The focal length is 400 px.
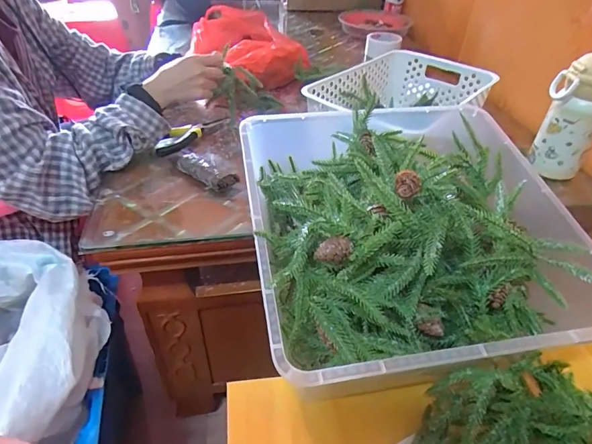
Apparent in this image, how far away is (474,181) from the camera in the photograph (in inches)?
18.16

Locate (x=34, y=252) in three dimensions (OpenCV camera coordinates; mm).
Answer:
(-443, 52, 677)

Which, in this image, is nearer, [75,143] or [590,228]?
[75,143]

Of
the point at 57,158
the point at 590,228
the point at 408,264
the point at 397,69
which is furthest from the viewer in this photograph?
the point at 397,69

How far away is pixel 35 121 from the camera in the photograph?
582 millimetres

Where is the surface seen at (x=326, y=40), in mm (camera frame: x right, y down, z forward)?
(96, -569, 1253)

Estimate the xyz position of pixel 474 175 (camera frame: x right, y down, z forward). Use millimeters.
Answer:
(205, -54, 460)

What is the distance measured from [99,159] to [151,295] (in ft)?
0.732

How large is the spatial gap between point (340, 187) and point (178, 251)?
0.872ft

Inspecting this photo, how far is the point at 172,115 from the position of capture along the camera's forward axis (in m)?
0.803

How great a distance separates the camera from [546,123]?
62.5cm

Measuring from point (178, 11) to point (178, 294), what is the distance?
124.7 centimetres

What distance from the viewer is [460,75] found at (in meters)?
0.726

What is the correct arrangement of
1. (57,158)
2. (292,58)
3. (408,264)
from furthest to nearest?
(292,58) → (57,158) → (408,264)

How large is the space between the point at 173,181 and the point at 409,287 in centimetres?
41.5

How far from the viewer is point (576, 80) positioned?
0.564 metres

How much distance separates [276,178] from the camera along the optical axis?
45.6 centimetres

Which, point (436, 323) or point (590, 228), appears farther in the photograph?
point (590, 228)

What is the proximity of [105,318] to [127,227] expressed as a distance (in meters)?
0.201

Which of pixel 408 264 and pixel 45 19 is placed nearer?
pixel 408 264

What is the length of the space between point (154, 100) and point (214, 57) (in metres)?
0.135

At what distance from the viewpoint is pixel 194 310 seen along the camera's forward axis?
641 mm

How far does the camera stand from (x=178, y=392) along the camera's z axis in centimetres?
79.5
